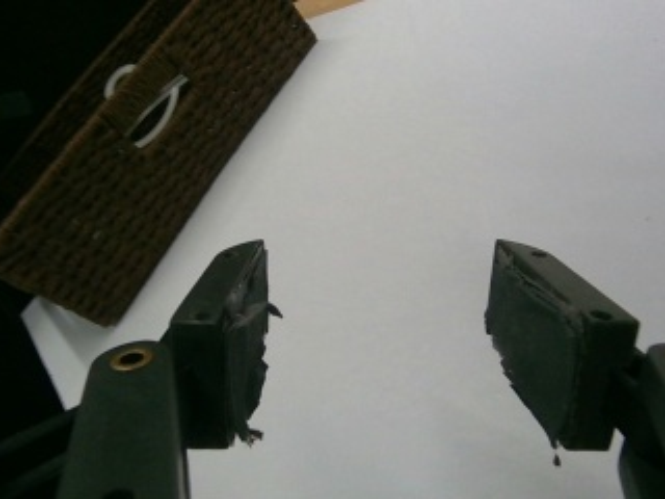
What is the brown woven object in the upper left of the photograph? It is a wicker basket.
Find the distance between the point at 522,221 and the basket at 140,177. Reply in plain English. approx 12.9 inches
Does the point at 129,339 or the point at 447,285 sit farther from the camera? Reply in plain English. The point at 129,339, it's more distant.
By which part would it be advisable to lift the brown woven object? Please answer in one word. Handle
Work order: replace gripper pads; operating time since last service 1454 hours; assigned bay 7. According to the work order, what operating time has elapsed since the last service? 1454 hours
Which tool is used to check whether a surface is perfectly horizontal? A spirit level
What is the distance between the camera and the basket at 140,177? Reply in plain English. 16.0 inches from the camera.
how far away is the point at 439,275 from the camera in this shot
Reply in plain English. Approximately 9.2 inches.
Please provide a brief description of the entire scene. A brown wicker basket with a white handle rests at the upper left of a plain white surface. Two dark gripper fingers with worn, ragged inner pads extend into the view from the lower left and lower right. The space between the fingers is empty.
